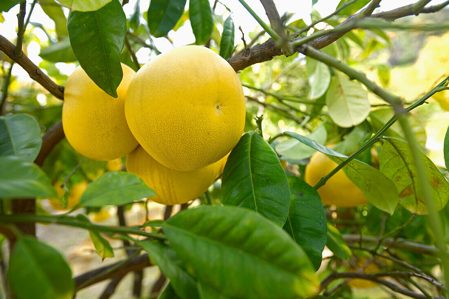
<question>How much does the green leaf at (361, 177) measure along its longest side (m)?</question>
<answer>0.135 m</answer>
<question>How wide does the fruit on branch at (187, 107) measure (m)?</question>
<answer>0.106 m</answer>
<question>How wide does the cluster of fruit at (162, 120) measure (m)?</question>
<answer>0.161 m</answer>
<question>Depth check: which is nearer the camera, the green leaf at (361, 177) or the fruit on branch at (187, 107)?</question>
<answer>the fruit on branch</answer>
